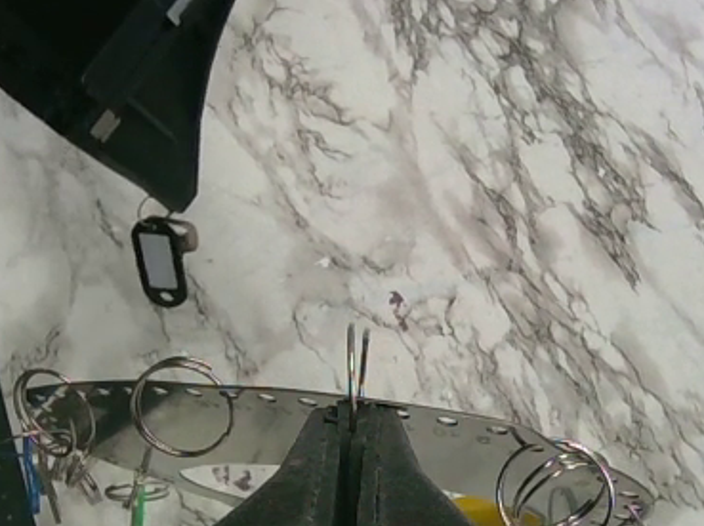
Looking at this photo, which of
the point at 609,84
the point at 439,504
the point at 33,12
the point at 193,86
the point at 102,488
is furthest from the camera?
the point at 609,84

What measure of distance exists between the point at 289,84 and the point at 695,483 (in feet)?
1.149

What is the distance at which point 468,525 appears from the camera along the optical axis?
0.083 meters

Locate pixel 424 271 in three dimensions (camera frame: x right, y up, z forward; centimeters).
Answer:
(4.3, -0.6, 44.5)

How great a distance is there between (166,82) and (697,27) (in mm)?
520

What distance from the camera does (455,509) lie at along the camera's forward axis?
0.088 meters

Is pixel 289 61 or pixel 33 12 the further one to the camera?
pixel 289 61

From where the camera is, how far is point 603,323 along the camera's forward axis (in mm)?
466

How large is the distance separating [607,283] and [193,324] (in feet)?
0.872

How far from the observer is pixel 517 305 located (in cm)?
45.3

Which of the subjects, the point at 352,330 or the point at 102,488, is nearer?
the point at 102,488

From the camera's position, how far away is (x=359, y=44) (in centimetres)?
51.3

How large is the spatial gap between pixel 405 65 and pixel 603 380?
0.246 m

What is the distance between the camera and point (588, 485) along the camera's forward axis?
0.502 feet

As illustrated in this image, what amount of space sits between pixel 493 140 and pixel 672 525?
10.61 inches

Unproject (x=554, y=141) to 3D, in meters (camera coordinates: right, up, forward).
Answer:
(0.142, 0.084, 0.525)

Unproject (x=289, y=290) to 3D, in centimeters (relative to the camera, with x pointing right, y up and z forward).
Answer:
(-3.4, -1.6, 41.5)

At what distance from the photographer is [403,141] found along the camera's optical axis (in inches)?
19.14

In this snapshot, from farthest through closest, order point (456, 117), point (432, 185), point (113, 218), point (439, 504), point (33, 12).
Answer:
point (456, 117) → point (432, 185) → point (113, 218) → point (33, 12) → point (439, 504)

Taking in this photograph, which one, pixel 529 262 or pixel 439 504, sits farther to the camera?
pixel 529 262

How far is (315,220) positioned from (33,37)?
0.212 metres

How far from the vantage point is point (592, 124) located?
54.5 centimetres

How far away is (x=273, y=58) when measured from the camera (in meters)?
0.487
